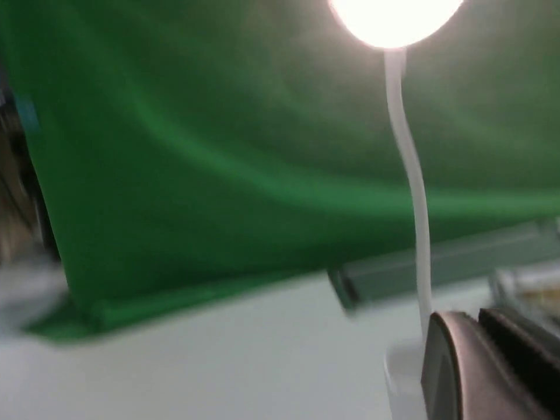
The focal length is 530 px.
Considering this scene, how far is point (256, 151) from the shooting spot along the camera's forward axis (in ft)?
2.095

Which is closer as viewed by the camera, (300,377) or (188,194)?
(300,377)

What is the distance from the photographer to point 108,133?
624mm

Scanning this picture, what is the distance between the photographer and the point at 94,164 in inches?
25.08

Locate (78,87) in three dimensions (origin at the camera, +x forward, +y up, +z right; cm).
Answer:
(60.4, 14.1, -23.1)

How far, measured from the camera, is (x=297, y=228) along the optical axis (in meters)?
0.673

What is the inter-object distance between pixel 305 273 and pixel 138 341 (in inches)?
8.94

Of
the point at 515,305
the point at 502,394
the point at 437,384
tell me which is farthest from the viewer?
the point at 515,305

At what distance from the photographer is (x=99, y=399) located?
0.536 meters

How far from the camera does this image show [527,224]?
0.666 meters

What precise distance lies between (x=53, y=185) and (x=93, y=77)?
0.144 meters

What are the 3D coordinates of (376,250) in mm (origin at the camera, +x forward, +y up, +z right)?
(685, -53, 125)

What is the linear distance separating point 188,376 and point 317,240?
239mm

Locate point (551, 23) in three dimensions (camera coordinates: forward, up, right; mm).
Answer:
(587, 205, 298)

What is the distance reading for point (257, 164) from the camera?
643 millimetres

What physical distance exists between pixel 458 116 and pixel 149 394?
457mm

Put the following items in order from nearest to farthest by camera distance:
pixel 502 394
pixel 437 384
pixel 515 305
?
pixel 502 394, pixel 437 384, pixel 515 305

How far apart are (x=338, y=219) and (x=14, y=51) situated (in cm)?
42.1

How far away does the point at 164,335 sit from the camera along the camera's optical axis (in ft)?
2.077

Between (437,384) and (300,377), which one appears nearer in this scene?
(437,384)

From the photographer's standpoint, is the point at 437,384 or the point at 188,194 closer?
the point at 437,384

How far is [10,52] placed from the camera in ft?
1.911

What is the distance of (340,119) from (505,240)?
9.79 inches
